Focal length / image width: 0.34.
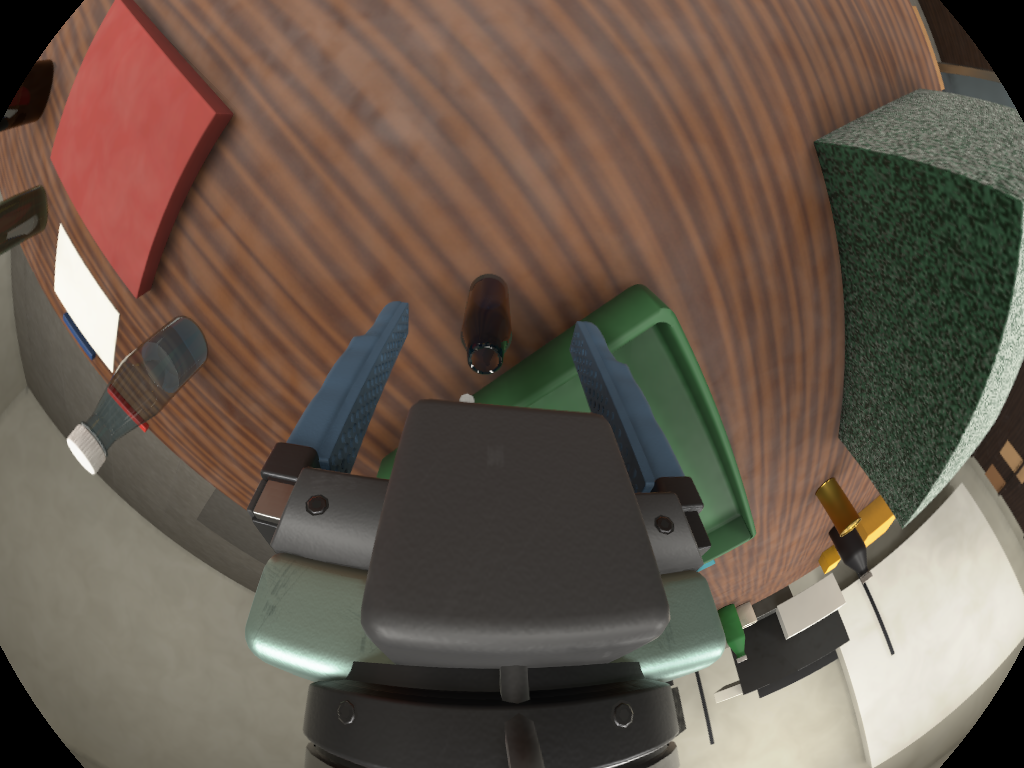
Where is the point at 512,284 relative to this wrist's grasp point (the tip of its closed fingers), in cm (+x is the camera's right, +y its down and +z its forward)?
(1.0, -3.8, 5.8)

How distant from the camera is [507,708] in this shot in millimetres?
25

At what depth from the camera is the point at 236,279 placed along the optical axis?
0.202 meters

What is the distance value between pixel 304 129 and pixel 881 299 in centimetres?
45.6

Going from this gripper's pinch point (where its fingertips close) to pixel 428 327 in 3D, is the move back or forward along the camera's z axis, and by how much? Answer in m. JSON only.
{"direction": "forward", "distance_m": 0.073}

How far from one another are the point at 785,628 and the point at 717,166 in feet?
5.336

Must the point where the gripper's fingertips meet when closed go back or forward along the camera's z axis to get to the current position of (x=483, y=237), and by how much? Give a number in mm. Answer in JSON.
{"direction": "forward", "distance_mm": 38}

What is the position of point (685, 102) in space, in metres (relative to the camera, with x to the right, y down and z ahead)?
(0.110, -0.179, 0.149)

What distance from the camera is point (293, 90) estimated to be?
0.132 metres

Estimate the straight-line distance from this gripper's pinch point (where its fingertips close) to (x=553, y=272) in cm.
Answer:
8.0

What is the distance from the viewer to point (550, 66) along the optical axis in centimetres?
14.1

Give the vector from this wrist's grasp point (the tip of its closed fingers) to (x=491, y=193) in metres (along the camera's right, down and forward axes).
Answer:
(-0.003, -0.087, 0.022)

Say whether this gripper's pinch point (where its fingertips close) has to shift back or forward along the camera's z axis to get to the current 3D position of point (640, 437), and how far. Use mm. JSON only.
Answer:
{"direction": "back", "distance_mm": 67}

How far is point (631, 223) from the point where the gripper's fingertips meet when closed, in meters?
0.121

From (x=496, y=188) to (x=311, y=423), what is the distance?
171 mm

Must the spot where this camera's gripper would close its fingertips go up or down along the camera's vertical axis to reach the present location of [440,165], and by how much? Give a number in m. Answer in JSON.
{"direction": "up", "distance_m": 0.102}

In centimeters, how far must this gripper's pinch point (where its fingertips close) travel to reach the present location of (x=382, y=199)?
11.4

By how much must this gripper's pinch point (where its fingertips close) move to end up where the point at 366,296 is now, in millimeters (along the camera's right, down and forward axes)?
(-92, -33, 56)

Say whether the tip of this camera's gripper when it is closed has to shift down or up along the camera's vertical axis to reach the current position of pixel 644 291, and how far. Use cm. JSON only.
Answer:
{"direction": "up", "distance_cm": 3.2}

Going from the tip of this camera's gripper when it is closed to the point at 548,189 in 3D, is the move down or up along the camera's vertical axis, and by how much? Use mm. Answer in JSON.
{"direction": "up", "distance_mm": 90}
